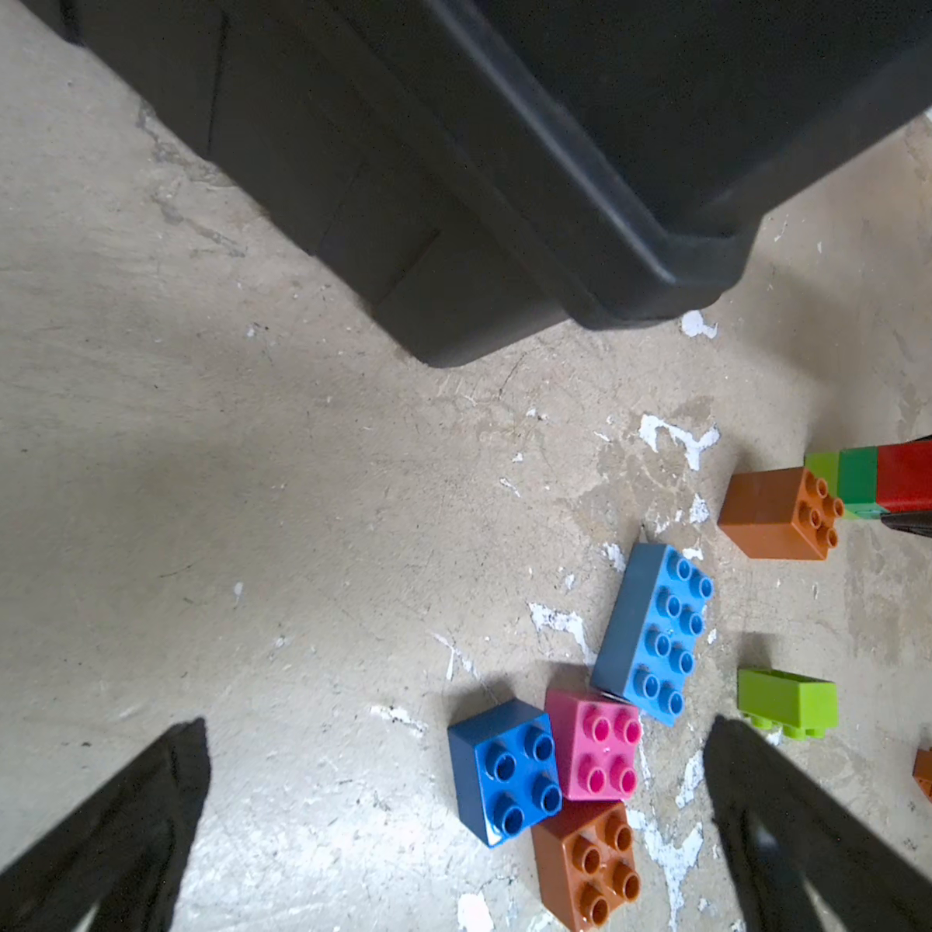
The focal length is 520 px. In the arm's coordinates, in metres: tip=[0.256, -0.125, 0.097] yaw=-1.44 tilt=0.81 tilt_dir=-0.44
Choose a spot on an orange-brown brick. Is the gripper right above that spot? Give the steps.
Orange-brown brick: at (585, 839)
Going straight down, the gripper lands at: (329, 670)
Gap right in the picture ≈ 0.090 m
Gap up in the picture ≈ -0.059 m
Picture right, in the arm's axes = (cos(yaw), sin(yaw)) = (cos(-1.44), sin(-1.44)) = (0.130, -0.991)
Picture up, in the arm's axes = (-sin(yaw), cos(yaw)) = (0.991, 0.130)
Move = gap right × picture right + gap up × picture up = 0.090 × (0.130, -0.991) + (-0.059) × (0.991, 0.130) = (-0.047, -0.097) m
Target = tip + move = (0.256, -0.125) + (-0.047, -0.097) = (0.209, -0.222) m
Length of the move = √((-0.047)² + (-0.097)²) = 0.108 m
Lined up (within 0.02 m)? 0.108 ≥ 0.02, so no
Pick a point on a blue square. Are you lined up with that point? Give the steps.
Blue square: at (502, 749)
Going straight down, the gripper lands at: (329, 670)
Gap right in the picture ≈ 0.054 m
Gap up in the picture ≈ -0.025 m
Picture right, in the arm's axes = (cos(yaw), sin(yaw)) = (cos(-1.44), sin(-1.44)) = (0.130, -0.991)
Picture up, in the arm's axes = (-sin(yaw), cos(yaw)) = (0.991, 0.130)
Move = gap right × picture right + gap up × picture up = 0.054 × (0.130, -0.991) + (-0.025) × (0.991, 0.130) = (-0.018, -0.057) m
Target = tip + move = (0.256, -0.125) + (-0.018, -0.057) = (0.238, -0.182) m
Length of the move = √((-0.018)² + (-0.057)²) = 0.060 m
Lined up (within 0.02 m)? 0.060 ≥ 0.02, so no
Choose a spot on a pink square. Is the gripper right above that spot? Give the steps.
Pink square: at (596, 726)
Going straight down, the gripper lands at: (329, 670)
Gap right in the picture ≈ 0.096 m
Gap up in the picture ≈ -0.024 m
Picture right, in the arm's axes = (cos(yaw), sin(yaw)) = (cos(-1.44), sin(-1.44)) = (0.130, -0.991)
Picture up, in the arm's axes = (-sin(yaw), cos(yaw)) = (0.991, 0.130)
Move = gap right × picture right + gap up × picture up = 0.096 × (0.130, -0.991) + (-0.024) × (0.991, 0.130) = (-0.011, -0.098) m
Target = tip + move = (0.256, -0.125) + (-0.011, -0.098) = (0.245, -0.223) m
Length of the move = √((-0.011)² + (-0.098)²) = 0.099 m
Lined up (within 0.02 m)? 0.099 ≥ 0.02, so no
